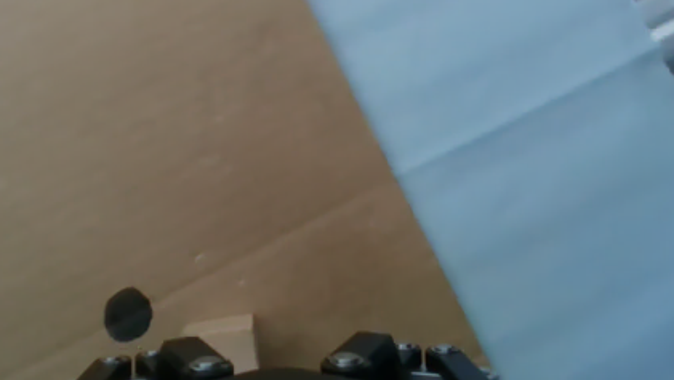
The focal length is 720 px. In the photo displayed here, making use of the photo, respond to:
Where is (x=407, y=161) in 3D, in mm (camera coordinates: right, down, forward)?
(32, -13, 330)

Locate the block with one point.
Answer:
[224,340]

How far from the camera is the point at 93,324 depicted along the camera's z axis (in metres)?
0.31

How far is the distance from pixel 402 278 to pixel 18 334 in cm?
16.9

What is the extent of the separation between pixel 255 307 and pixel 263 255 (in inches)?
0.89

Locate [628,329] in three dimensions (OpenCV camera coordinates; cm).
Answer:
(13.2, 6.3, 34.4)

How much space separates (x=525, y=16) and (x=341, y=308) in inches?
6.16

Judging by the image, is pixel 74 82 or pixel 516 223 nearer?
pixel 74 82

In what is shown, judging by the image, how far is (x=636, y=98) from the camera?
34.1 centimetres

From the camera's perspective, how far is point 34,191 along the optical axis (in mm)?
308

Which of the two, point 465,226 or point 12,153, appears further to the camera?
point 465,226

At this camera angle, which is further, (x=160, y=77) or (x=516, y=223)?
(x=516, y=223)

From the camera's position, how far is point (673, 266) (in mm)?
345

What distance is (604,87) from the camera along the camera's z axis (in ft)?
1.11

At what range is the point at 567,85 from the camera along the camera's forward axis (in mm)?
337

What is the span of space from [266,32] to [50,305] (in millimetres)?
152

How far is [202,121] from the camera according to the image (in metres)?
0.32

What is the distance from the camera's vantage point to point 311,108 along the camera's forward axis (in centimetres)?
32.0
